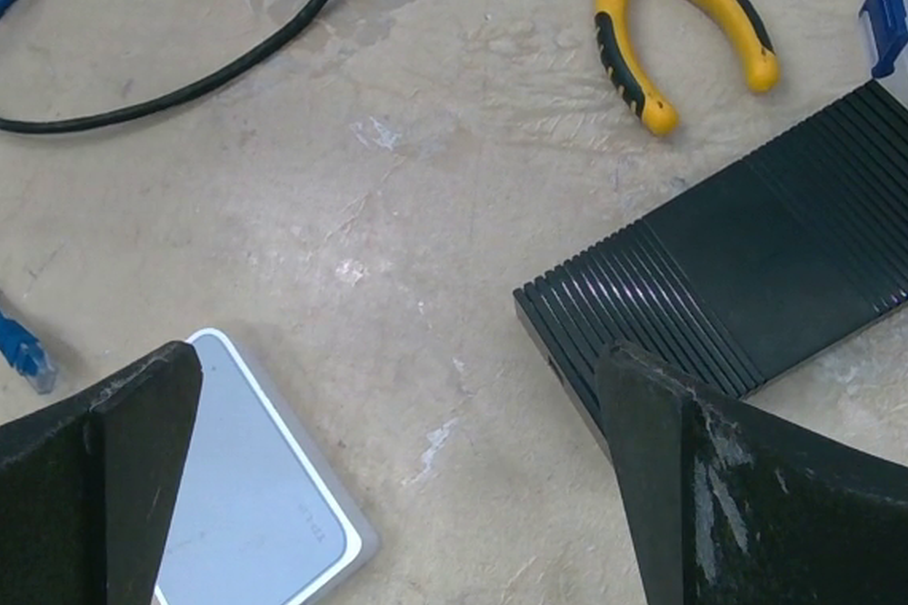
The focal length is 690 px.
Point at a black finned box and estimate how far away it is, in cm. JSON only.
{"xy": [849, 217], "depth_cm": 21.6}
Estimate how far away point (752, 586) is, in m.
0.079
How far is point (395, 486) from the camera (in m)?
0.249
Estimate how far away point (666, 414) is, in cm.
10.9
